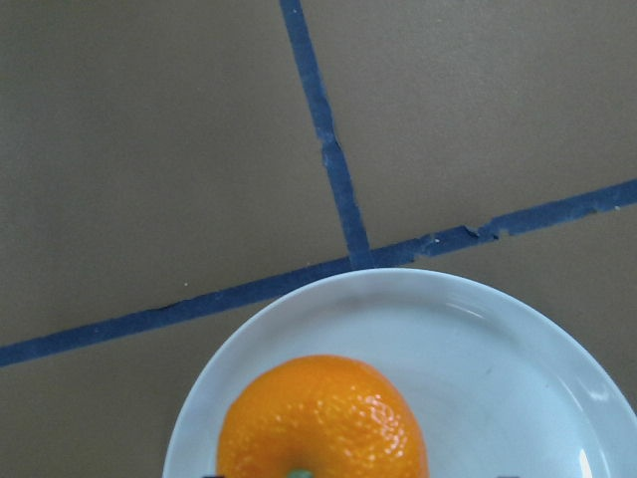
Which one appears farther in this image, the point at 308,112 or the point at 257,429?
the point at 308,112

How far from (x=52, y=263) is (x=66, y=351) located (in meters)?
0.044

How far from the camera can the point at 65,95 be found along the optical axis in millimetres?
244

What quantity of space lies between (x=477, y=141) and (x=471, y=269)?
5.7cm

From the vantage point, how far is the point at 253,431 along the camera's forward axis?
159mm

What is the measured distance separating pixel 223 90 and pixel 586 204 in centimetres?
17.5

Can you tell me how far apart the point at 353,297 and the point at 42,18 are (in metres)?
0.232

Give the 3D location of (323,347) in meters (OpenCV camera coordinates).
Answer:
(0.002, 0.047, 0.197)

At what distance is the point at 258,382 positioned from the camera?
6.84 inches

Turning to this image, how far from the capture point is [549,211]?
0.197 metres

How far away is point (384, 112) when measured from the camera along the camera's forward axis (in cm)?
21.5

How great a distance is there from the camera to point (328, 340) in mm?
196

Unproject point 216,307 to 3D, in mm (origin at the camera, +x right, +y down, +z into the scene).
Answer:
(-48, 32, 214)

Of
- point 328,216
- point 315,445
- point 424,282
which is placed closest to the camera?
point 315,445

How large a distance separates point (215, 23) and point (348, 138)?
0.095m

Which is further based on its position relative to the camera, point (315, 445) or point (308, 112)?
point (308, 112)

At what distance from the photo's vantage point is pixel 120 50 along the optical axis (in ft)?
0.797

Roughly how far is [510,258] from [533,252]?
1.0 centimetres

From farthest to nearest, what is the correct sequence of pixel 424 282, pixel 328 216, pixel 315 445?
pixel 328 216
pixel 424 282
pixel 315 445

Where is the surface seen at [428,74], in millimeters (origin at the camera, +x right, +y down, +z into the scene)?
(51, -76, 214)

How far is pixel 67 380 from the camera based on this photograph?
0.723 ft

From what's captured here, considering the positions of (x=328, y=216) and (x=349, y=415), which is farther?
(x=328, y=216)

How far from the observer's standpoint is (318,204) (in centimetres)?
21.3
